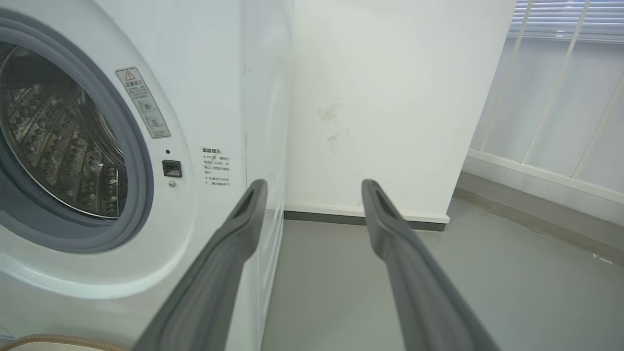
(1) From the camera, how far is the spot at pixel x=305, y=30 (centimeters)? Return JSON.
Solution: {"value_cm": 78.3}
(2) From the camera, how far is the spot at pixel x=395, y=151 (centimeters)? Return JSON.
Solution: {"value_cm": 93.1}
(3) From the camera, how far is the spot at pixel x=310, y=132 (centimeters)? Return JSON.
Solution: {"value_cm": 91.2}
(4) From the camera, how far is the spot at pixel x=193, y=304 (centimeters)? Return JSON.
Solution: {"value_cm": 6.1}
